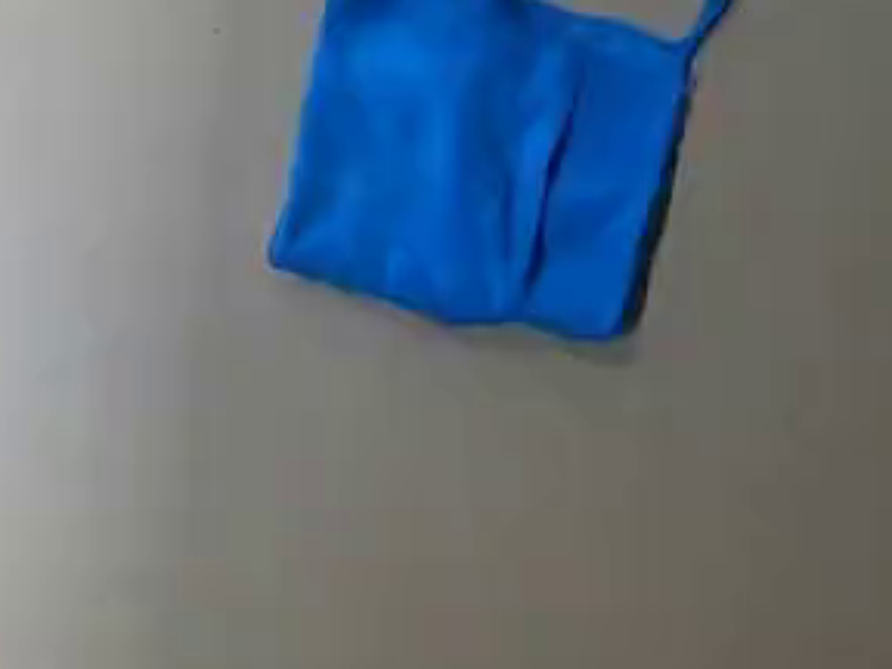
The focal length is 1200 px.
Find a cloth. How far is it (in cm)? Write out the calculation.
Pixel: (487, 128)
Edge pixels: (313, 72), (672, 155)
Size in the image = √((672 - 313)² + (155 - 72)²) = 368 px
True size ≈ 16.9 cm
Depth = focal length · true size / size in the image = 1200 · 16.9 / 368 = 55.1 cm
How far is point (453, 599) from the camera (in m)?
0.60
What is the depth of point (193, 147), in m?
0.57
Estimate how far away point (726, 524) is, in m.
0.59
